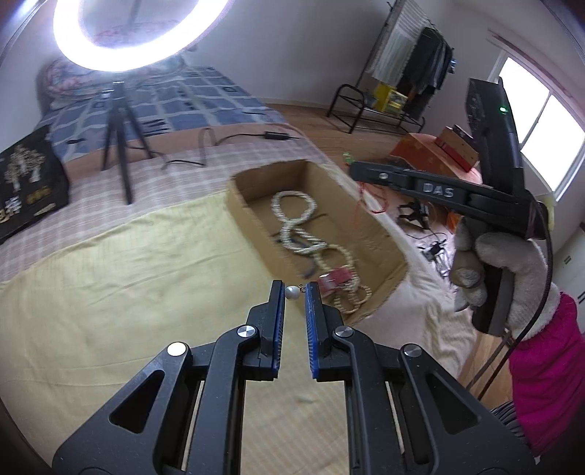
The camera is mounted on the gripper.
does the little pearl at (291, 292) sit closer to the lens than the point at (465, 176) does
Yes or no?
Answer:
yes
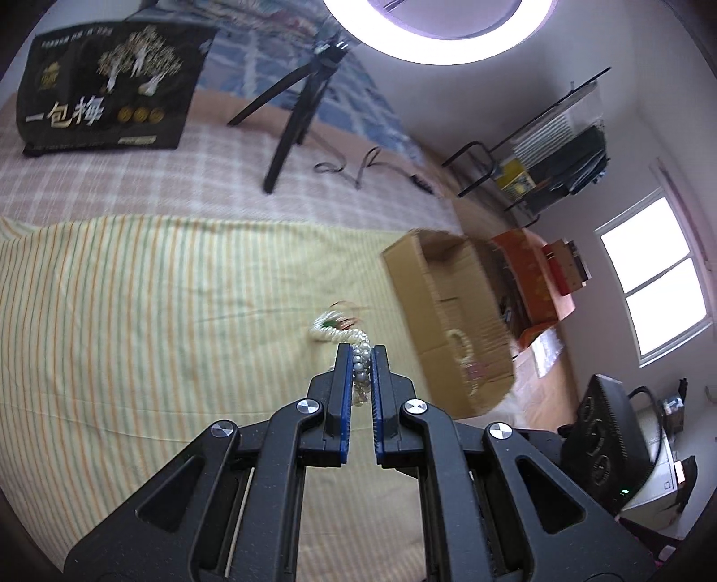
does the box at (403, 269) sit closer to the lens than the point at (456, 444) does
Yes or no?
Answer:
no
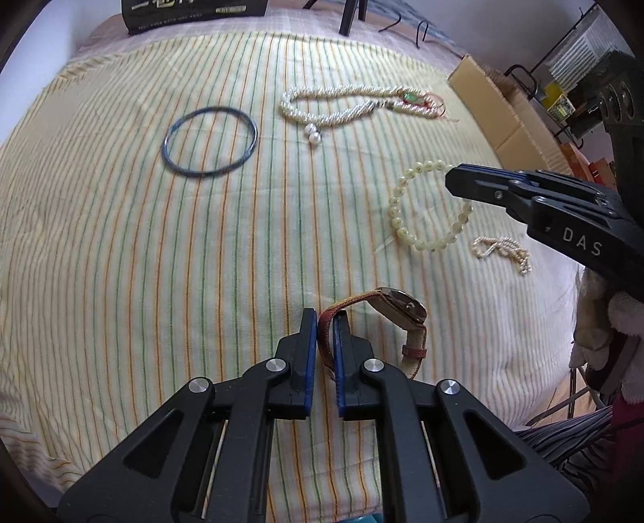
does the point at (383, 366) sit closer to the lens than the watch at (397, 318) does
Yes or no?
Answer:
yes
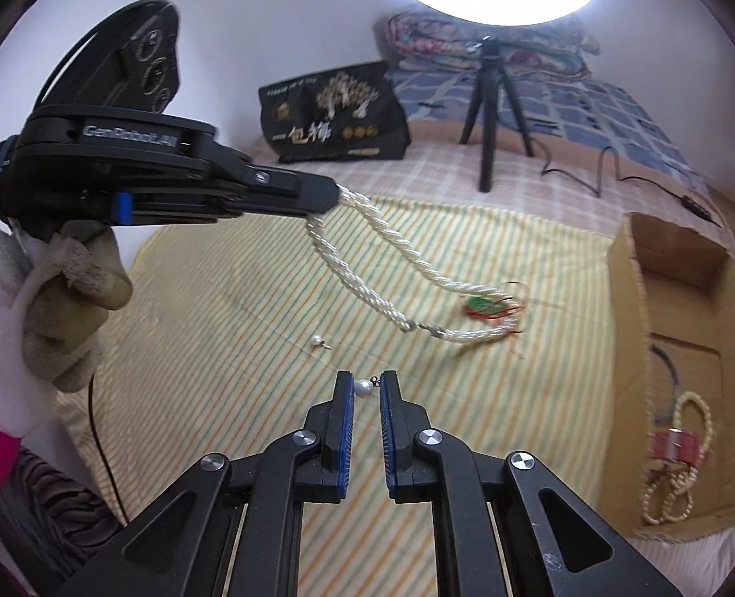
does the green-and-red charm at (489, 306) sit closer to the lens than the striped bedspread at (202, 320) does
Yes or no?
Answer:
yes
